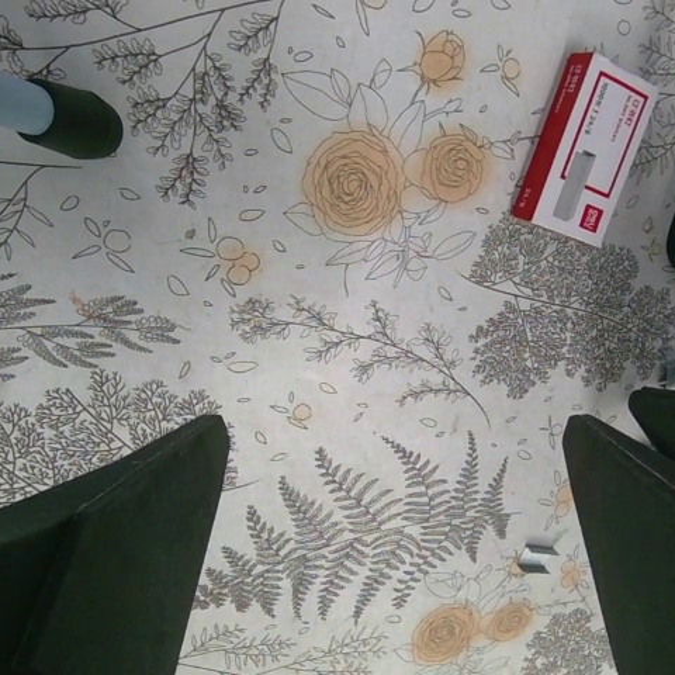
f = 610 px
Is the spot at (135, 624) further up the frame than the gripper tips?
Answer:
no
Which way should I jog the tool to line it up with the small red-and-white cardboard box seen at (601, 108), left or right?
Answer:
right
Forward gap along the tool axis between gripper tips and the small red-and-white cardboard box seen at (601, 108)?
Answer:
5.6 in
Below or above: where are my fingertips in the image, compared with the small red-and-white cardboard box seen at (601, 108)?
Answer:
below
